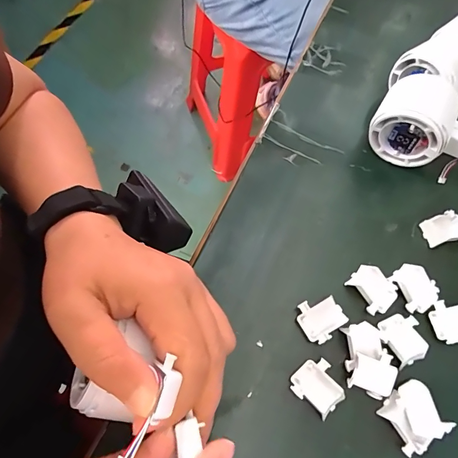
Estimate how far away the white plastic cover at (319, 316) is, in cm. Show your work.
Opposite edges: (305, 300), (330, 339)
Actual size ≈ 3.2 cm
Size in pixels = √((330 − 305)² + (339 − 300)²) = 46 px
Focal length ≈ 370 px
Distance = focal length × actual size ÷ size in pixels = 370 × 3.2 ÷ 46 = 25.7 cm
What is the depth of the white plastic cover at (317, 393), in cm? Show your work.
Opposite edges: (300, 366), (338, 403)
Actual size ≈ 3.5 cm
Size in pixels = √((338 − 300)² + (403 − 366)²) = 53 px
Distance = focal length × actual size ÷ size in pixels = 370 × 3.5 ÷ 53 = 24.4 cm
